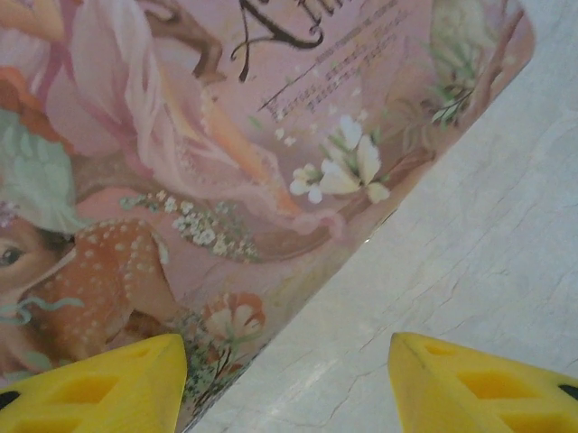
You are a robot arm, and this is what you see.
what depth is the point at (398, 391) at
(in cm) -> 8.7 centimeters
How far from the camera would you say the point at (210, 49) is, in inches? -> 4.3 inches
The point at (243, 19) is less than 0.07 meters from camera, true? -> No
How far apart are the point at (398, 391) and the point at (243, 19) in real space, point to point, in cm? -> 11.8 centimeters
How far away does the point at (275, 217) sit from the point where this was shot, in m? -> 0.113 meters
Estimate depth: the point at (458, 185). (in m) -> 0.255 meters
